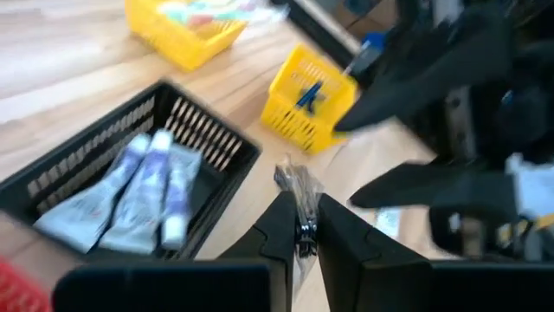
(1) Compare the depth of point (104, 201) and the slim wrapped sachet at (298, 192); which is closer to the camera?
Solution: the slim wrapped sachet at (298, 192)
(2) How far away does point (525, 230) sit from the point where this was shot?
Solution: 5.6 inches
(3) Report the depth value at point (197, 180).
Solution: 10.8 inches
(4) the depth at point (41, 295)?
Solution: 5.4 inches
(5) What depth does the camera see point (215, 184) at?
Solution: 11.0 inches
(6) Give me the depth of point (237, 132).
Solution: 10.4 inches
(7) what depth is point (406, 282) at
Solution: 1.6 inches
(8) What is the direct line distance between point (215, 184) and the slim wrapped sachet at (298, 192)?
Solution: 7.4 inches
